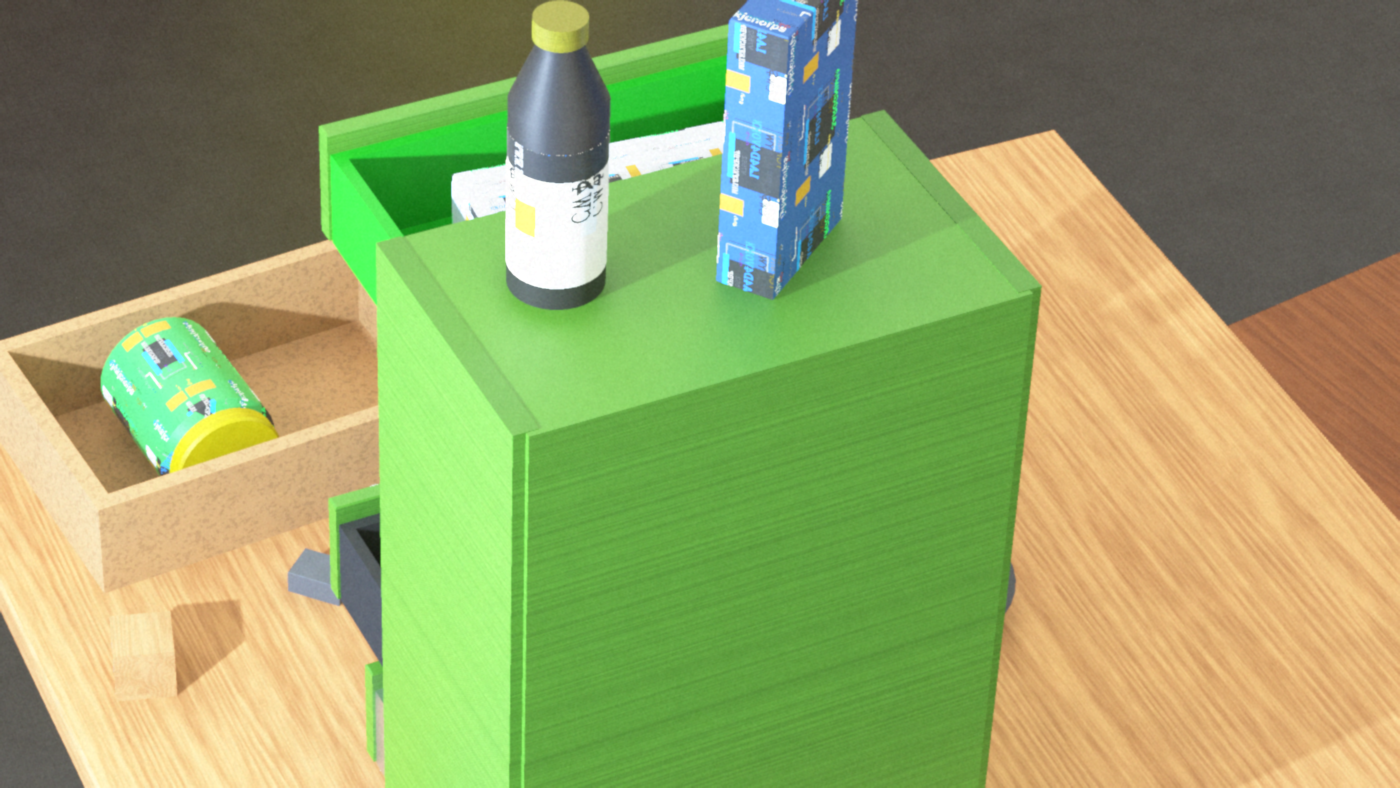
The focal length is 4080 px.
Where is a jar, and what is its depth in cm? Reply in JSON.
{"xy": [181, 396], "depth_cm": 282.2}
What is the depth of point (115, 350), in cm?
287.5
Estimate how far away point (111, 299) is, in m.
4.357
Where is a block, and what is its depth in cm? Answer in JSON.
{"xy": [312, 577], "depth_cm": 278.5}
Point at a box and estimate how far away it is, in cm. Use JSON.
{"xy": [783, 137], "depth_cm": 219.0}
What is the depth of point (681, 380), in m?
2.202
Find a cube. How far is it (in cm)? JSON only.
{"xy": [143, 656], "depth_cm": 268.8}
